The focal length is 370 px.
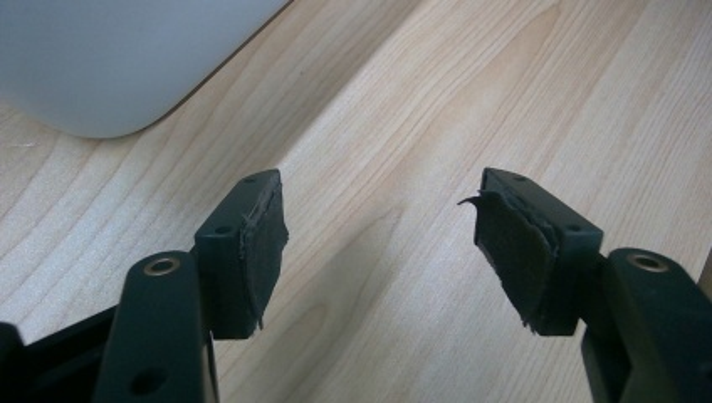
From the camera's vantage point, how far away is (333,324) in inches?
5.23

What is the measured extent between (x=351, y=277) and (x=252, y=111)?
0.256ft

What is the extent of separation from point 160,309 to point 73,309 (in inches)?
3.56

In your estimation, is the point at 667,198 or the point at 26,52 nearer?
the point at 26,52

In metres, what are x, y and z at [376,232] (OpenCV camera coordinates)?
(0.008, 0.012, 0.144)

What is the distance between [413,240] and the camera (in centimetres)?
14.5

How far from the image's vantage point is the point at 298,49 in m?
0.159

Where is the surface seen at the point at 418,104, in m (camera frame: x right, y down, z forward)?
(0.028, -0.043, 0.161)

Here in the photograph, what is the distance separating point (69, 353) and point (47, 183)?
97 millimetres

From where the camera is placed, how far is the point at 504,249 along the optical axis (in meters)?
0.090

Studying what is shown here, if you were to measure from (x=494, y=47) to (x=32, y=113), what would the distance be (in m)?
0.185

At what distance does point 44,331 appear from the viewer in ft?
0.390

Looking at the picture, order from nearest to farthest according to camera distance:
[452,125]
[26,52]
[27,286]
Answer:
[26,52] < [27,286] < [452,125]

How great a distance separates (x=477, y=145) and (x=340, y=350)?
103mm

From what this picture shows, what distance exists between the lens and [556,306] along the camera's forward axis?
7.5cm

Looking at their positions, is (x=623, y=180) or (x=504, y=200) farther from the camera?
(x=623, y=180)

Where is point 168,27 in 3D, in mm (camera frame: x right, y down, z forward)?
(-57, -53, 110)

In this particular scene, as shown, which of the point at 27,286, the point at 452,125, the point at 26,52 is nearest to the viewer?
the point at 26,52

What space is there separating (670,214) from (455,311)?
0.379ft

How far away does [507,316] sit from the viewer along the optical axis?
0.143m

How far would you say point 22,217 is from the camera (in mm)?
126

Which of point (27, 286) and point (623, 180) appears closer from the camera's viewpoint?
point (27, 286)

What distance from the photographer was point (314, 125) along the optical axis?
15.2 centimetres
